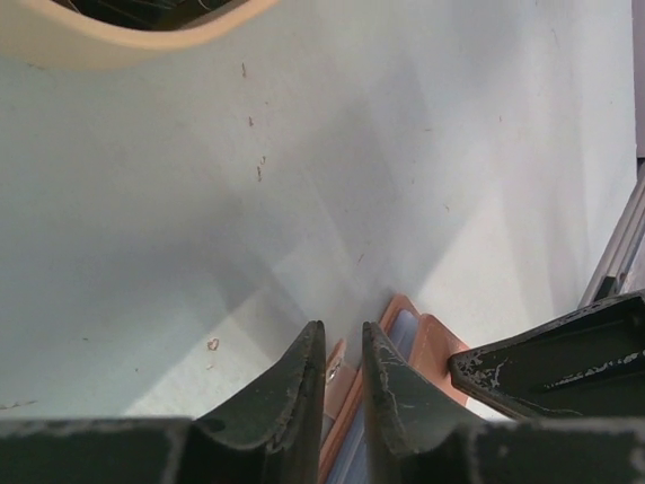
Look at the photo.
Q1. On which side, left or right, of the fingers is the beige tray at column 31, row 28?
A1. left

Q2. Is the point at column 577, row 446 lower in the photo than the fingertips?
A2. yes

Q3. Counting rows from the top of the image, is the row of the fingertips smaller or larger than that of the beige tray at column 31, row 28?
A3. larger

